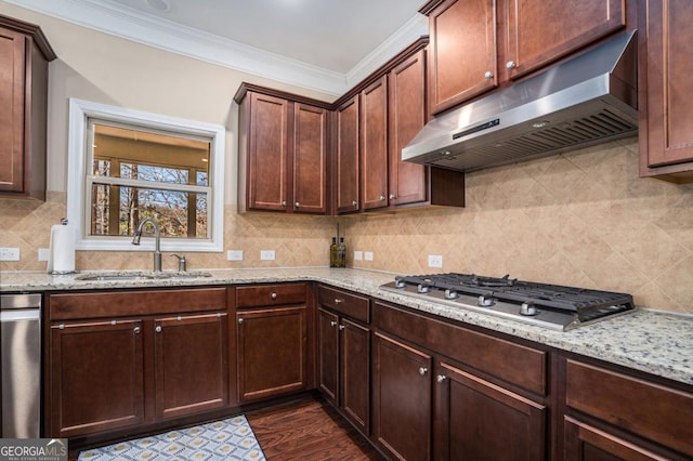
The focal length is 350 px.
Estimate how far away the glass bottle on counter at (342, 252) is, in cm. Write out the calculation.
Opposite edges: (341, 236), (341, 267)
Physical span ~ 30.8 cm
Span in pixels = 267 - 236 = 31 px
Depth = focal length * physical span / span in pixels = 350 * 30.8 / 31 = 347.7 cm
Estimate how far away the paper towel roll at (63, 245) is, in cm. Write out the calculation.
Opposite edges: (61, 223), (61, 274)
Physical span ~ 34.6 cm
Span in pixels = 274 - 223 = 51 px
Depth = focal length * physical span / span in pixels = 350 * 34.6 / 51 = 237.5 cm
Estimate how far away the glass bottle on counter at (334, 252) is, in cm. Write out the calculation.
Opposite edges: (334, 236), (333, 267)
Physical span ~ 31.0 cm
Span in pixels = sqrt((334 - 333)**2 + (267 - 236)**2) = 31 px
Depth = focal length * physical span / span in pixels = 350 * 31.0 / 31 = 350.0 cm
